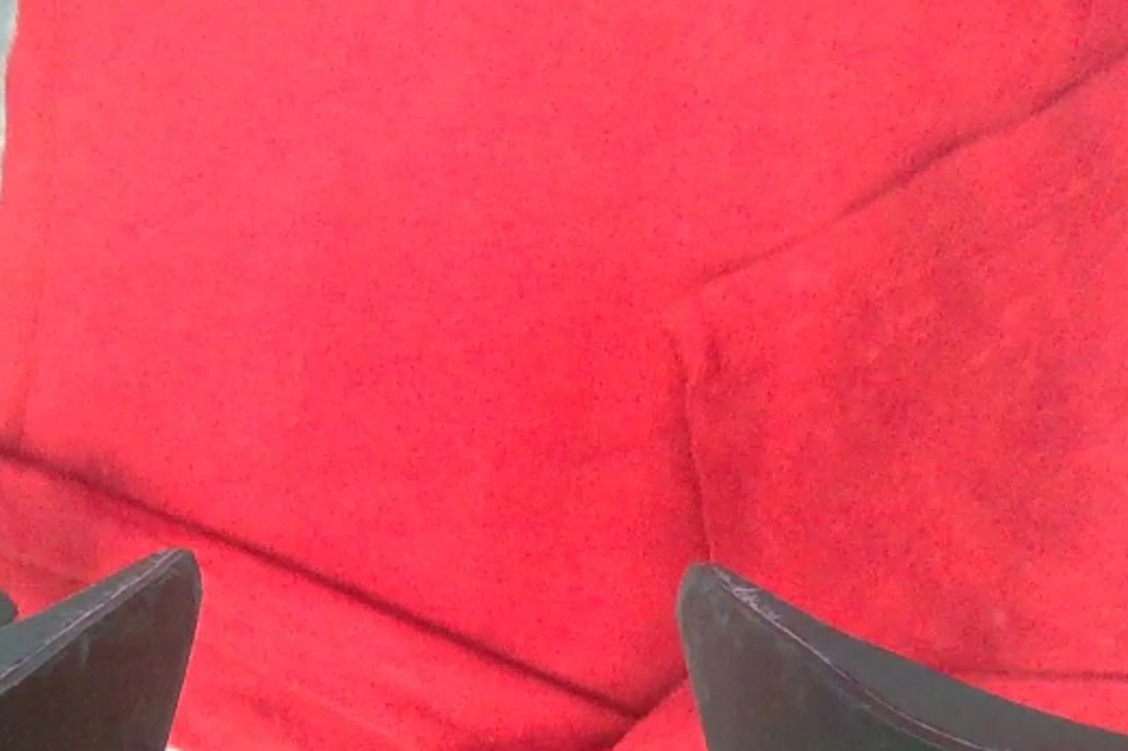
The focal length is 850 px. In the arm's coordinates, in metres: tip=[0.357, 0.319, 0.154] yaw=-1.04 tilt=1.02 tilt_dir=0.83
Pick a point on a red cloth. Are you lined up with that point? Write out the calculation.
Red cloth: at (462, 297)
Going straight down, the gripper lands at: (623, 566)
Offset right in the picture ~ -0.053 m
Offset up in the picture ~ 0.091 m
Picture right, in the arm's axes = (cos(yaw), sin(yaw)) = (cos(-1.04), sin(-1.04)) = (0.506, -0.862)
Picture up, in the arm's axes = (-sin(yaw), cos(yaw)) = (0.862, 0.506)
Move = offset right * picture right + offset up * picture up = -0.053 * (0.506, -0.862) + 0.091 * (0.862, 0.506) = (0.052, 0.092) m
Goal = tip + move = (0.357, 0.319) + (0.052, 0.092) = (0.409, 0.411) m
Distance to move = sqrt(0.052**2 + 0.092**2) = 0.106 m
Lined up (within 0.02 m)? 0.106 >= 0.02, so no
